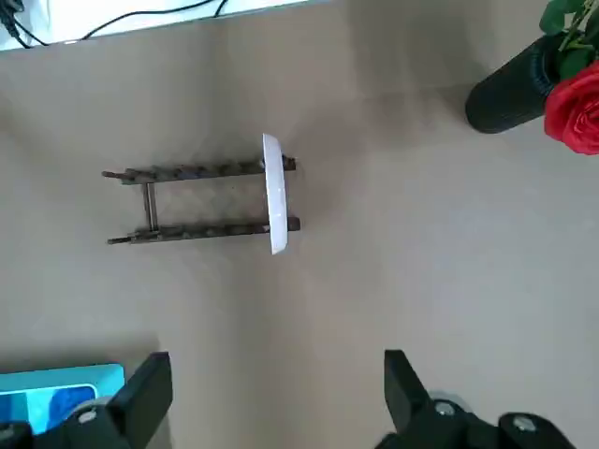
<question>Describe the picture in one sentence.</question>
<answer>A dark rack holding a white plate stands on a pale surface, with a red flower in a dark vase, a blue container and black gripper parts near the edges.</answer>
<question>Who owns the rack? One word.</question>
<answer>Unknown</answer>
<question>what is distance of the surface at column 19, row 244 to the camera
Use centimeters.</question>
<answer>The camera is 66.3 centimetres from the surface at column 19, row 244.</answer>
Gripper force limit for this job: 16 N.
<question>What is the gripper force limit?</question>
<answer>The gripper force limit is 16 N.</answer>
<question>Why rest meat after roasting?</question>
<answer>Resting lets the juices settle back into the meat so it stays moist when cut.</answer>
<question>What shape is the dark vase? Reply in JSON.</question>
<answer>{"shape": "cylindrical"}</answer>
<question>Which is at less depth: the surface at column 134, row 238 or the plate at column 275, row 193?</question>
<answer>Looks like the plate at column 275, row 193.</answer>
